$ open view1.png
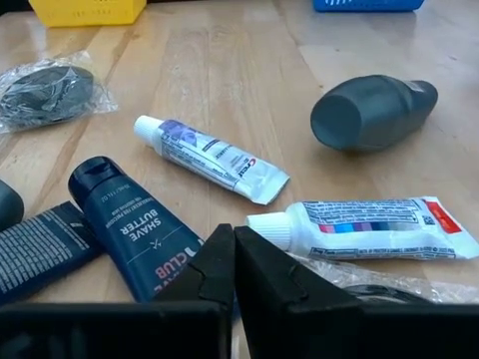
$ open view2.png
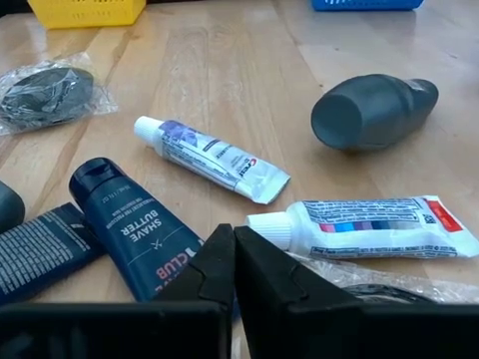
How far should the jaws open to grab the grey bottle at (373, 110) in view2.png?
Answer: Roughly 4.4 cm.
